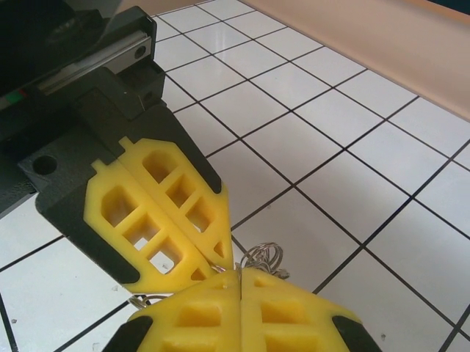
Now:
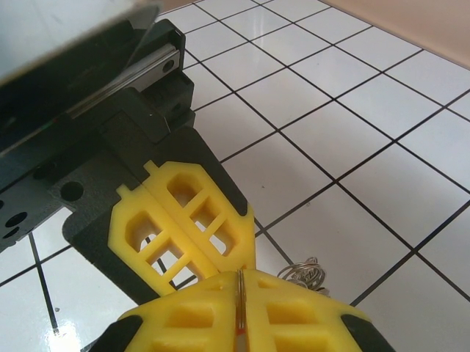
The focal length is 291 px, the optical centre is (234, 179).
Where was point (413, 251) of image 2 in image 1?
[362, 246]
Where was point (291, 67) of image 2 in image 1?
[251, 80]
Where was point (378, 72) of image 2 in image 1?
[329, 87]
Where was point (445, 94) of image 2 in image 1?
[386, 109]
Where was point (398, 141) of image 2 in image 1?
[347, 149]
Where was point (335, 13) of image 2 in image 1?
[291, 32]
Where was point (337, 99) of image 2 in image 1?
[294, 110]
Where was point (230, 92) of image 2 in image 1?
[194, 101]
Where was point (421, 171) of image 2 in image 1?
[367, 176]
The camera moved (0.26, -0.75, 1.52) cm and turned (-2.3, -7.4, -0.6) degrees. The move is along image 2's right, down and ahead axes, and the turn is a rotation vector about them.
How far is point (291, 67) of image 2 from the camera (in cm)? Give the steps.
Same point in image 1: (251, 80)
Lens distortion: small
Without the rotation = (251, 80) rotated by (2.3, 7.4, 0.6) degrees = (291, 65)
Shift in y = 65 − 67 = -2 px, too small to triangulate
Depth ≈ 45.0 cm
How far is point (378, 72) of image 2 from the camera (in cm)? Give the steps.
Same point in image 1: (329, 87)
Lens distortion: small
Without the rotation = (329, 87) rotated by (2.3, 7.4, 0.6) degrees = (376, 70)
Shift in x = 376 − 378 = -2 px, too small to triangulate
Depth ≈ 43.0 cm
